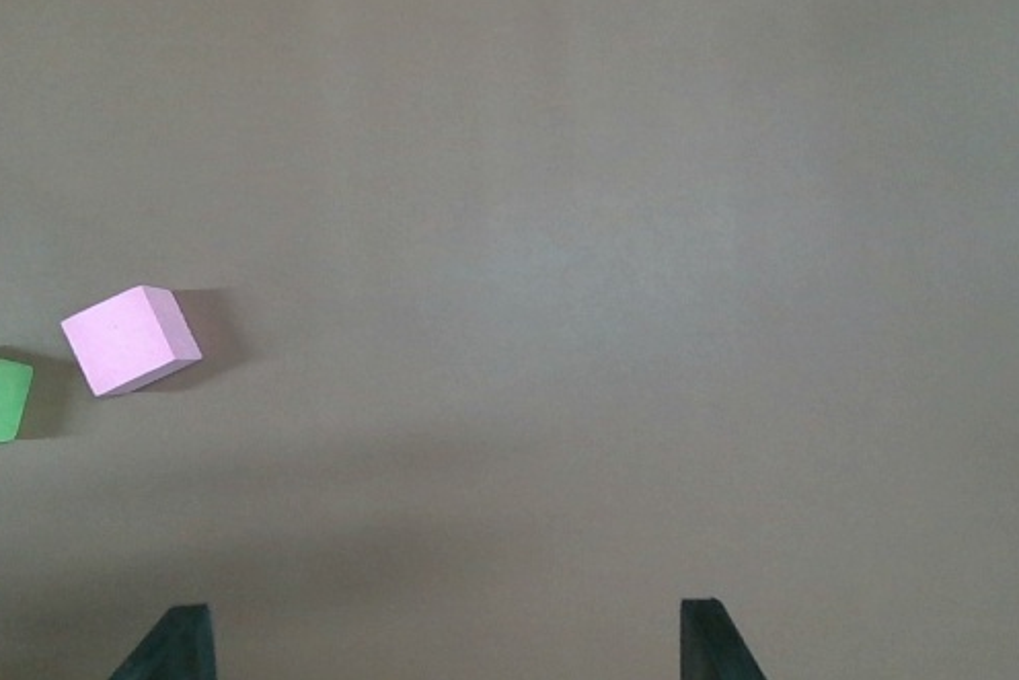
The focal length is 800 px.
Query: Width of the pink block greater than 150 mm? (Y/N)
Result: N.
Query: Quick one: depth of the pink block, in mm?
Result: 559
